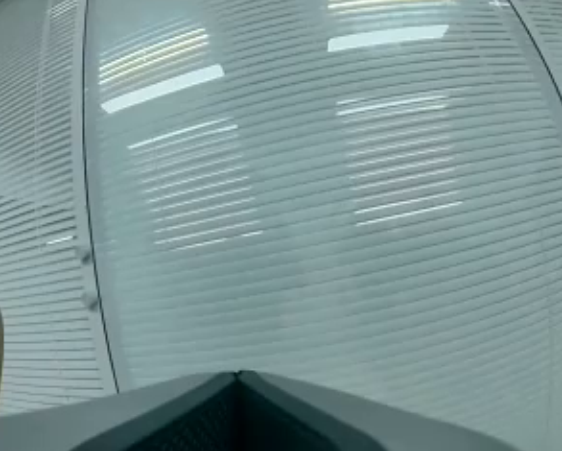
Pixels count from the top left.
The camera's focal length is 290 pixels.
| viewer distance to pixel x=267, y=263 | 504 millimetres. |
| depth of pixel x=328, y=152 | 521 millimetres. |
| distance from camera to pixel x=137, y=133 | 548 millimetres. |
| pixel x=267, y=263 distance from pixel x=328, y=152 | 228 millimetres. |
| lens-to-pixel x=353, y=160 distance | 517 millimetres. |
| pixel x=259, y=344 z-depth | 489 millimetres. |
| pixel x=12, y=190 camera distance | 559 millimetres. |
